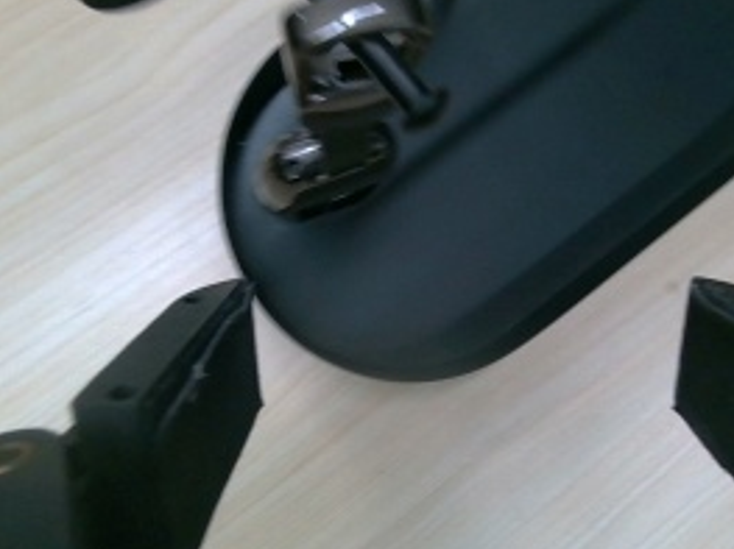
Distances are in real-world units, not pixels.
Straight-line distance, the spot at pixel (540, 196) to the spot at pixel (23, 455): 23.9 centimeters.
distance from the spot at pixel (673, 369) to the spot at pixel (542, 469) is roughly 7.8 centimeters
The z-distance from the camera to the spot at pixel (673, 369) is 27.4 centimeters.
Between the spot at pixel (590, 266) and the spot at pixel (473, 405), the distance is 8.3 centimeters.
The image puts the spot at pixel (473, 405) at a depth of 26.8 centimeters.
